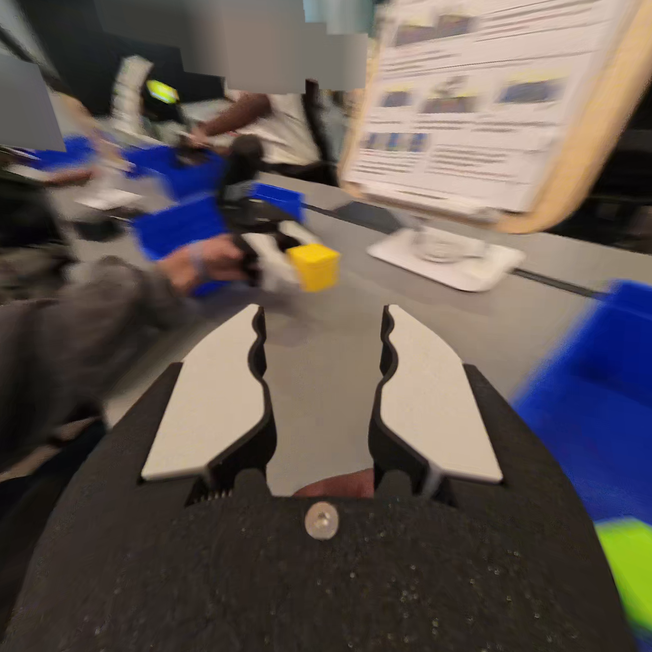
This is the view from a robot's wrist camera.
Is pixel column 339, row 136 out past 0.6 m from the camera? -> Yes
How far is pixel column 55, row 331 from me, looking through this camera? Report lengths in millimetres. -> 344 mm
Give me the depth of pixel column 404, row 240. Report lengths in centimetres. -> 57.6 cm
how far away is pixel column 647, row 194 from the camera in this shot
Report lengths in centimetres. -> 127.4 cm
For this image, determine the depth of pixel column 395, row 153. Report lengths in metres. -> 0.419 m
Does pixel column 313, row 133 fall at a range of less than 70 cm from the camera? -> No
